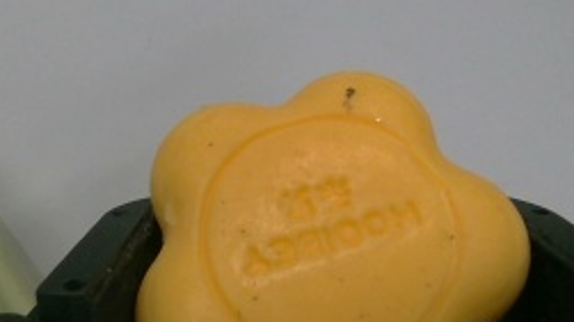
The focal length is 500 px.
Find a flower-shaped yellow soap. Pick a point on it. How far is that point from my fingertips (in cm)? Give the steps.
Where the fingertips would meet: at (315, 229), depth ~ 11.2 cm
Flower-shaped yellow soap: at (341, 261), depth ~ 6.7 cm
Forward = object depth - fingertip depth = 6.7 - 11.2 = -4.5 cm
Right of the fingertips ~ -0.1 cm
Down from the fingertips ~ 0.2 cm
Total distance = sqrt(forward**2 + right**2 + down**2) = sqrt((-4.5)**2 + (-0.1)**2 + 0.2**2) = 4.5 cm
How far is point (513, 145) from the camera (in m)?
0.207
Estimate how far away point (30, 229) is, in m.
0.186
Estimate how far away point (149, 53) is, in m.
0.225
